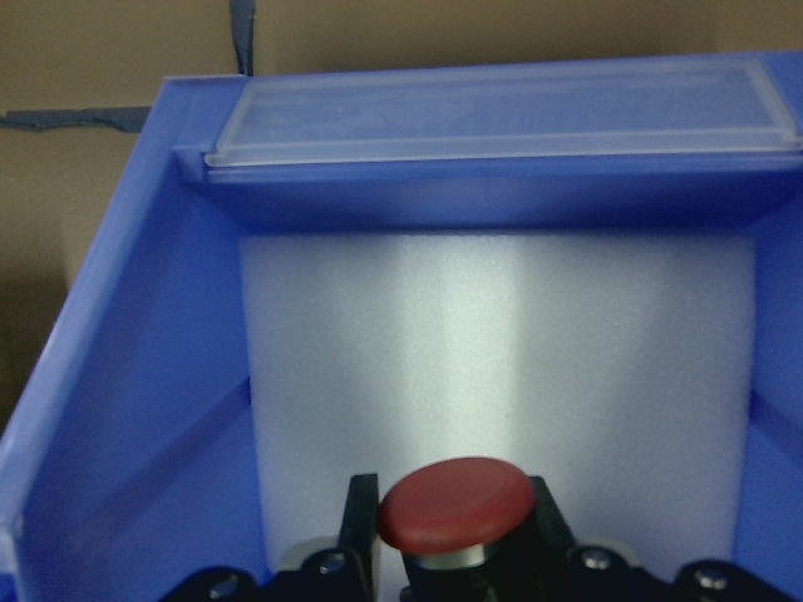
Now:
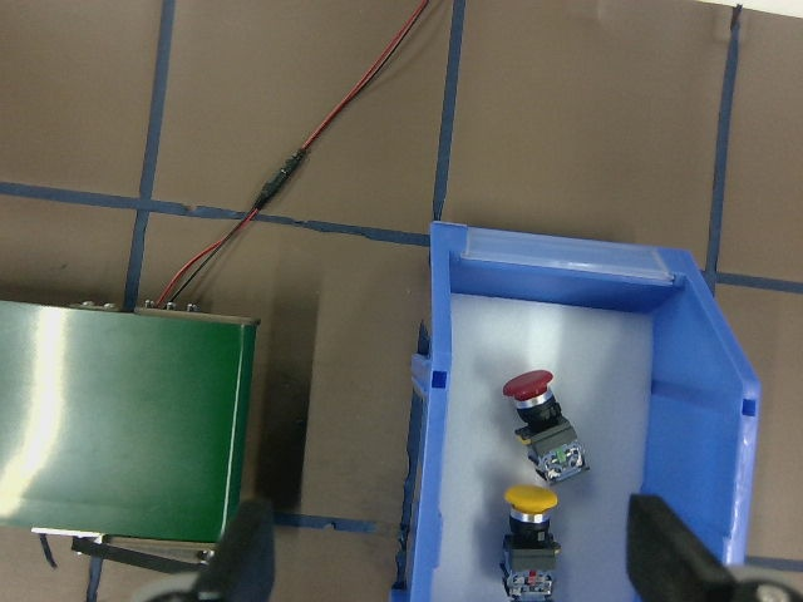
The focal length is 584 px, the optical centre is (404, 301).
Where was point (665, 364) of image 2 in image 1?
[784, 368]
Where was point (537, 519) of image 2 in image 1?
out of view
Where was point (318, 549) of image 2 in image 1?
out of view
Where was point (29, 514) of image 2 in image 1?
out of view
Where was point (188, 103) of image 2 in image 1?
out of view
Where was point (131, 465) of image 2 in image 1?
out of view
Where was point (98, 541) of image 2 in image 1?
out of view
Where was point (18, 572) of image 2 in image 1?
out of view
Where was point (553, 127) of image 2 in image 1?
out of view
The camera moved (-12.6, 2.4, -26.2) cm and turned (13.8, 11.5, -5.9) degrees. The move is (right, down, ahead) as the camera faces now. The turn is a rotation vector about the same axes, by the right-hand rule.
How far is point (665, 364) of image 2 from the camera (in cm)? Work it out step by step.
Same point in image 1: (784, 368)
Lens distortion: small
With the camera's turn undone = (784, 368) rotated by (-13.8, -11.5, 5.9) degrees = (637, 535)
Parallax in y = 535 - 364 = 171 px
Pixels from centre = 535 - 301 = 234 px
Depth = (focal length · move down - pixels from centre · move ahead) / parallax = (584 · 2.4 - 234 · (-26.2)) / 171 = (1401.6 - (-6130.8)) / 171 = 7532.4 / 171 = 44.0 cm
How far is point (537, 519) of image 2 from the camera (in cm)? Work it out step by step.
Same point in image 1: out of view, so can't triangulate
Depth by eye ≈ 41.9 cm
